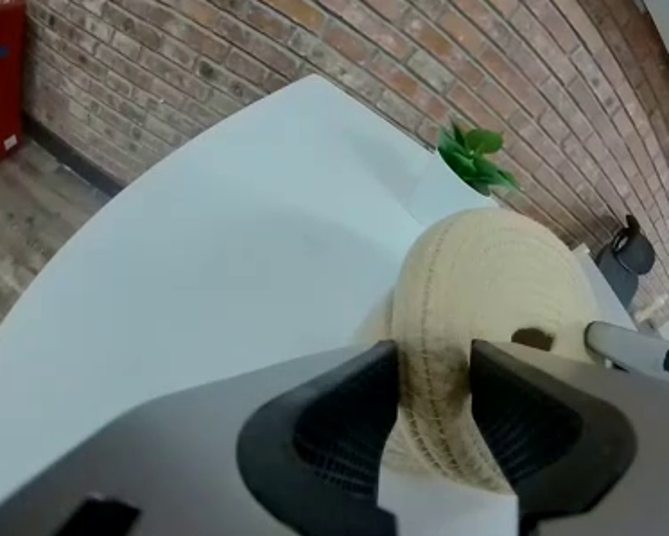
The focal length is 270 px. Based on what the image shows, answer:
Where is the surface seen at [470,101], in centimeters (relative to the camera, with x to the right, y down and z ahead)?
(30.6, -39.9, 50.6)

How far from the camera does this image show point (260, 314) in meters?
0.216

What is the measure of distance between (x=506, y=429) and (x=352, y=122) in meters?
0.527

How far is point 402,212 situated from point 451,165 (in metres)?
0.101

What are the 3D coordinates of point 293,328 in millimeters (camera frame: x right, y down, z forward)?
(-32, 47, 220)

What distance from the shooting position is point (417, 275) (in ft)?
0.348

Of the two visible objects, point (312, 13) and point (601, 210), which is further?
point (601, 210)

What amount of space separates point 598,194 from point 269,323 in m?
1.023

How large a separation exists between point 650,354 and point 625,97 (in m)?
0.805

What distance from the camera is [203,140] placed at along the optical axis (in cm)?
27.5

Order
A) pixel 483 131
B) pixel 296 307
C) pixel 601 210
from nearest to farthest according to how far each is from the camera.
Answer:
pixel 296 307 < pixel 483 131 < pixel 601 210

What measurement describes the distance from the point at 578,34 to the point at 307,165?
70.2 cm

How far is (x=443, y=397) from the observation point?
3.98 inches

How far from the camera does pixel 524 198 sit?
673 mm

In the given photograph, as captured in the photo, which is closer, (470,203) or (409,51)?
(470,203)

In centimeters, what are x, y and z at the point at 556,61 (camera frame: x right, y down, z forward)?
(49.6, -48.4, 36.8)

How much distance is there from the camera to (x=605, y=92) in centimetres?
36.8

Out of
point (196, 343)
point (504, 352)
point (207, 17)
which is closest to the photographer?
point (504, 352)

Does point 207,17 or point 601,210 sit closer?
point 207,17

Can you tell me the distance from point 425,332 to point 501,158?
718 millimetres

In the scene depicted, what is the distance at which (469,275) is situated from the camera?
0.107 m

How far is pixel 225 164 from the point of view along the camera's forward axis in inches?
10.85

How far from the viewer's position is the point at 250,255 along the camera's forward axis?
0.238 m
